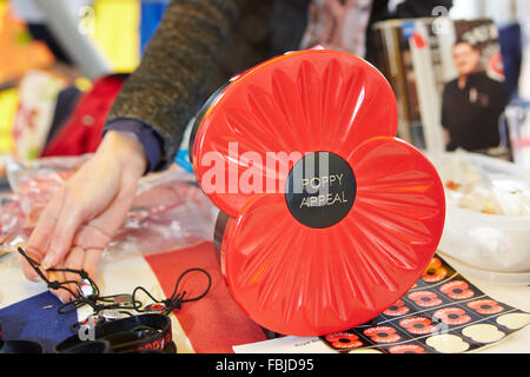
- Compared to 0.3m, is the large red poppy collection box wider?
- No.
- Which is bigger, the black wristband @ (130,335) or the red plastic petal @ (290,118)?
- The red plastic petal.
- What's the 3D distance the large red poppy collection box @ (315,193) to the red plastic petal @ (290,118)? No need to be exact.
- 0.05m.
